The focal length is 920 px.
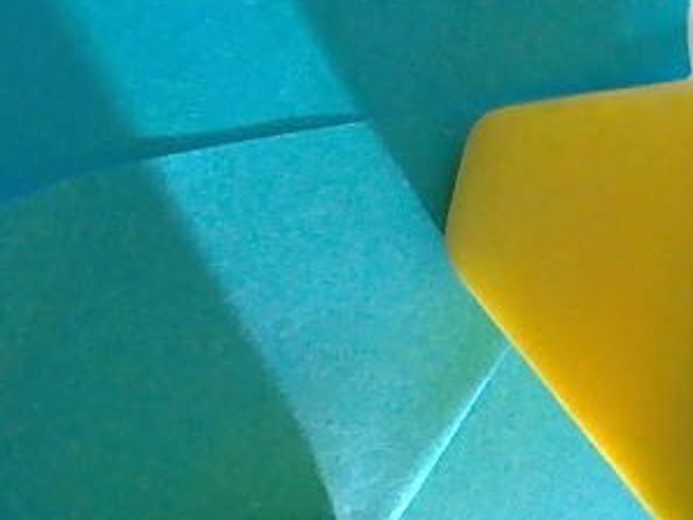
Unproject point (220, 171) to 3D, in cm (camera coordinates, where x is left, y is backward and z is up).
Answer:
(1.0, -7.5, 0.7)

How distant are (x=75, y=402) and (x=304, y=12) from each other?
0.121 feet

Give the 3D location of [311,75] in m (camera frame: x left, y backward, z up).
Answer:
(0.003, -0.078, 0.016)

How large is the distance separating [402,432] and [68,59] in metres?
0.048

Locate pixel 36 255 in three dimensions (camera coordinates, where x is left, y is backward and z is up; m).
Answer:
(0.023, -0.068, 0.000)

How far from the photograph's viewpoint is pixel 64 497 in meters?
0.073

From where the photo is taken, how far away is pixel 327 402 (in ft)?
0.280

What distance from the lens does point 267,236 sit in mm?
78

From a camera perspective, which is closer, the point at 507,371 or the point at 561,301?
the point at 561,301

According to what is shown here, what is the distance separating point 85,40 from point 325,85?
0.82 inches

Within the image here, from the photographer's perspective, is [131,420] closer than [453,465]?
Yes

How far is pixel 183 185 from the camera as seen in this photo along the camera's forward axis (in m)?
0.073

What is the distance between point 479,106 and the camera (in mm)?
88

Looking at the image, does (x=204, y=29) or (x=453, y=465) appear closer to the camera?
(x=204, y=29)

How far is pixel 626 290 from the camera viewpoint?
0.218 feet

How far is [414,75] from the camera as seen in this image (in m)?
0.084

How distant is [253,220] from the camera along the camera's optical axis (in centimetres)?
7.7

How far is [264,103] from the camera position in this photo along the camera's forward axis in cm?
7.6

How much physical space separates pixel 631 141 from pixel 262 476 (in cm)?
4.3

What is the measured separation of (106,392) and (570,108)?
44 millimetres
